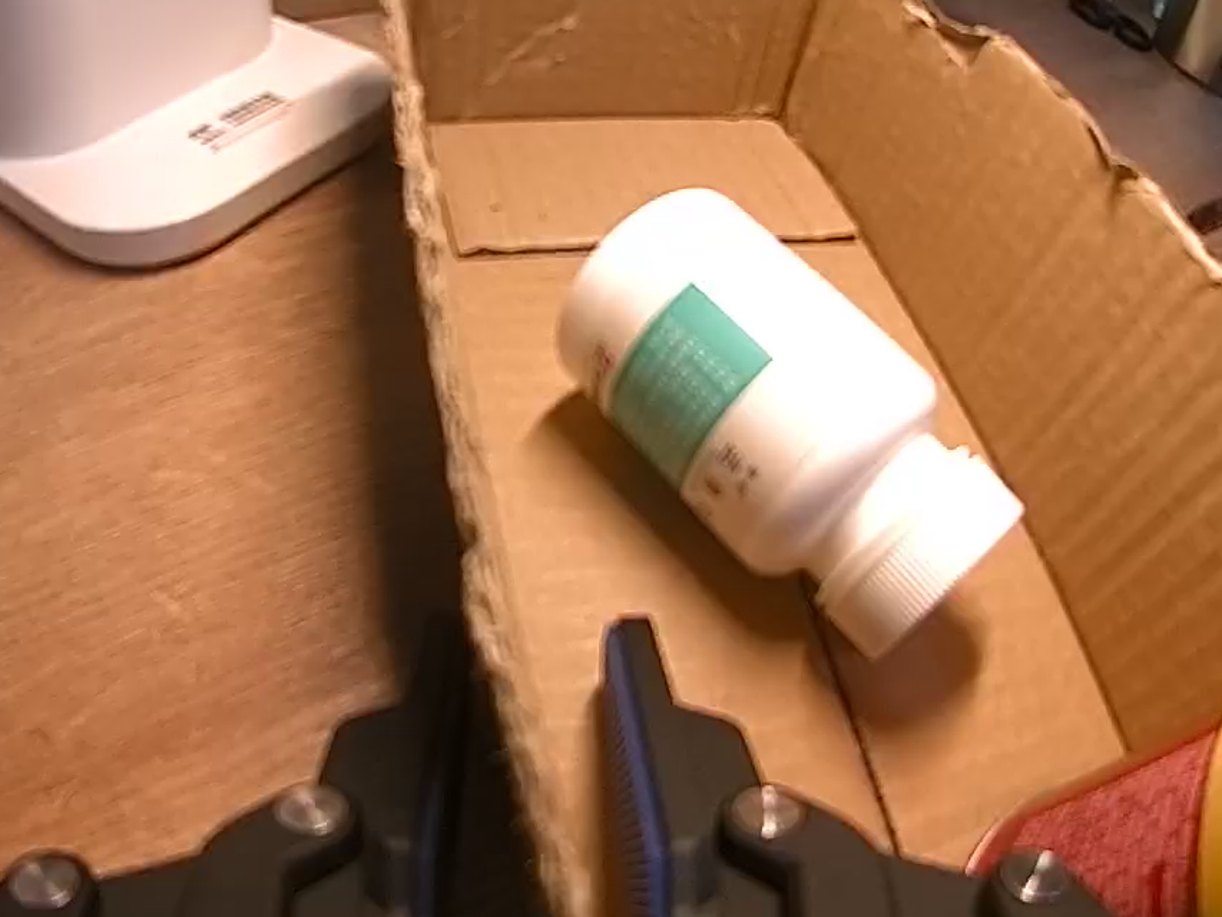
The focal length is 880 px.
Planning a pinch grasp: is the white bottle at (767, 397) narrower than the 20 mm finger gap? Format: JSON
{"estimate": false}
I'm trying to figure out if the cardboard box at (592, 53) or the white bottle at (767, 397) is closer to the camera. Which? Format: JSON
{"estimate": "white bottle"}
